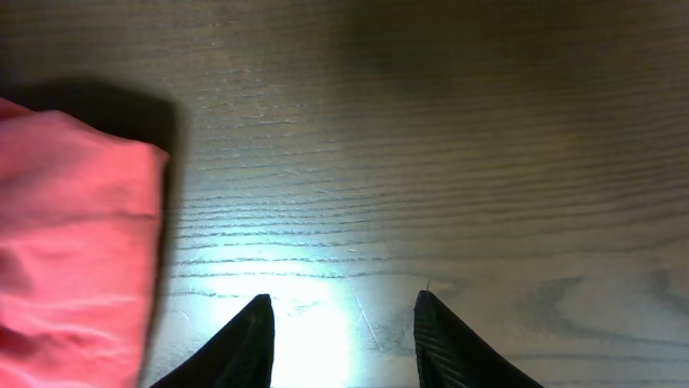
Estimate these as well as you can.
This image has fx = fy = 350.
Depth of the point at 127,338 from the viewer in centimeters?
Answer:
19.3
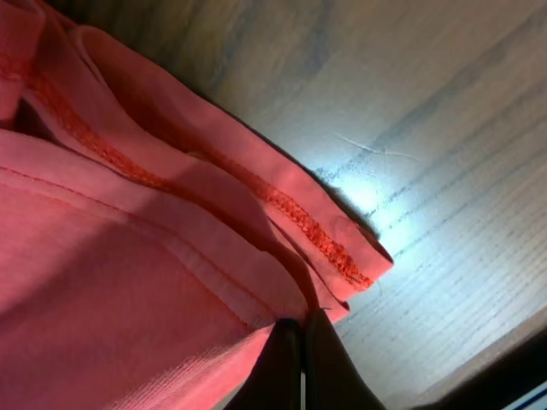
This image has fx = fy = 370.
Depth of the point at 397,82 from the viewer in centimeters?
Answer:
12.4
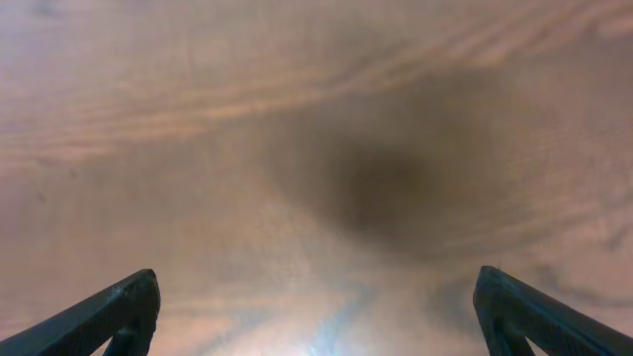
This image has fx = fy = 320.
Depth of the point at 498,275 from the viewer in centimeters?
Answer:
8.6
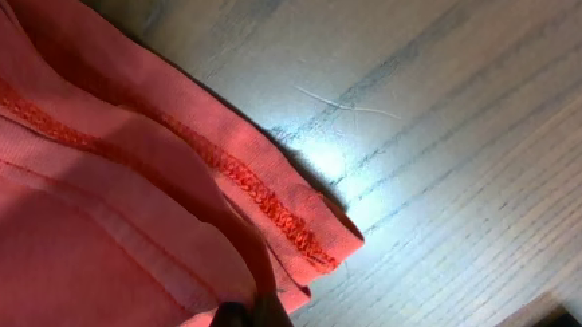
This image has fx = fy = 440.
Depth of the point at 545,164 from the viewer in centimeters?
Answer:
17.0
